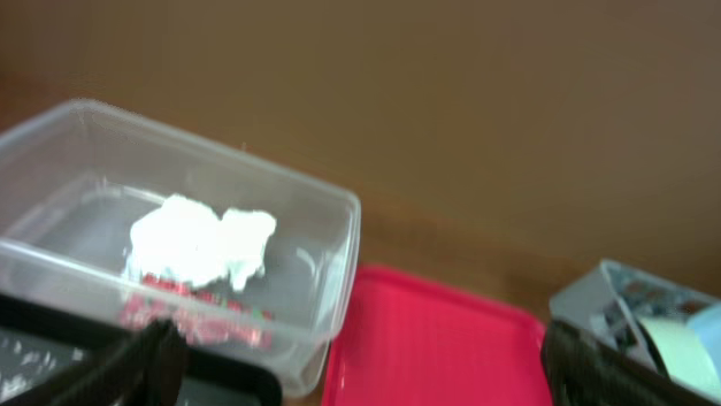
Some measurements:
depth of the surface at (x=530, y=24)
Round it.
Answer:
approximately 44 centimeters
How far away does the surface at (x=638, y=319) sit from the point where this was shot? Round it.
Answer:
approximately 43 centimeters
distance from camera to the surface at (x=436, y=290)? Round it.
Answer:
approximately 48 centimeters
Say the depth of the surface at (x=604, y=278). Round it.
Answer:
approximately 49 centimeters
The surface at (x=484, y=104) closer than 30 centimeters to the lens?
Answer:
no
